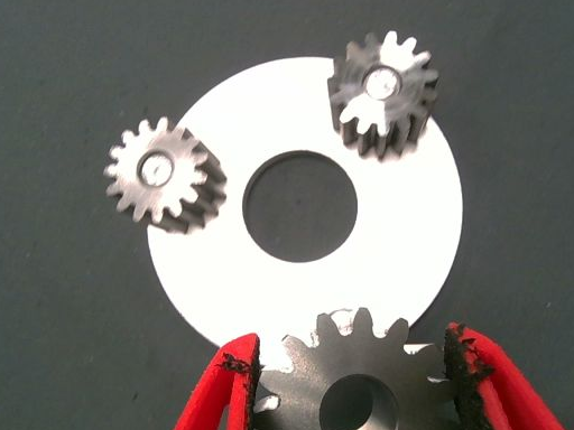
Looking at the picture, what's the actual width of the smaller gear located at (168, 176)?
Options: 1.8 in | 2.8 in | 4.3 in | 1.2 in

1.8 in

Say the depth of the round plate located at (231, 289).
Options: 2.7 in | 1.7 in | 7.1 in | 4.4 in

7.1 in

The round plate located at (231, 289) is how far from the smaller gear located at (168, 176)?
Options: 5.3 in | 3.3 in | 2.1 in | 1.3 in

2.1 in

